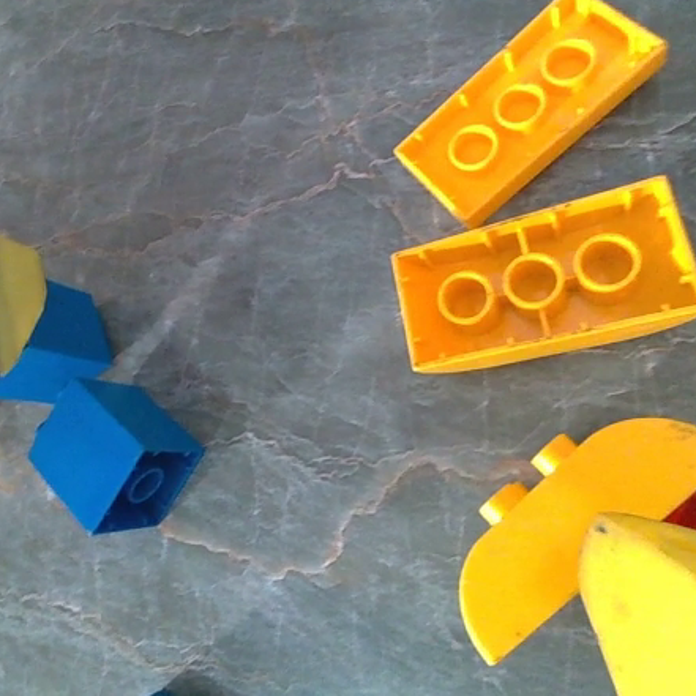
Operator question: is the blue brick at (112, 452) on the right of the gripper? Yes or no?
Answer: No.
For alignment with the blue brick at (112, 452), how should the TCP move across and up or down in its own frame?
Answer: Left by 4.6 cm, then down by 4.4 cm.
